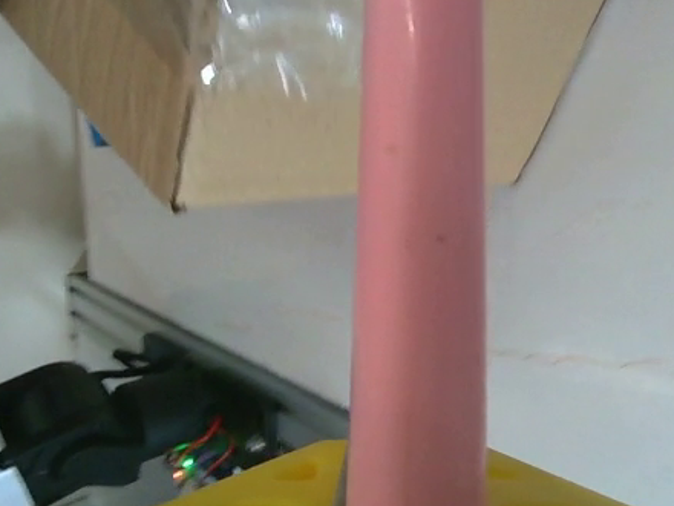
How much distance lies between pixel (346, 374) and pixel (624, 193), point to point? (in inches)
8.0 in

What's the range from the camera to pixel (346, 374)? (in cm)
37.1 cm

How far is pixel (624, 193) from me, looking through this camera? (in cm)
22.7 cm

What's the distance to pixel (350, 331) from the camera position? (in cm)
36.2 cm

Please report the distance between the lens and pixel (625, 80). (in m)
0.221 m

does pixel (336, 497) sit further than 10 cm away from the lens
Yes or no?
no

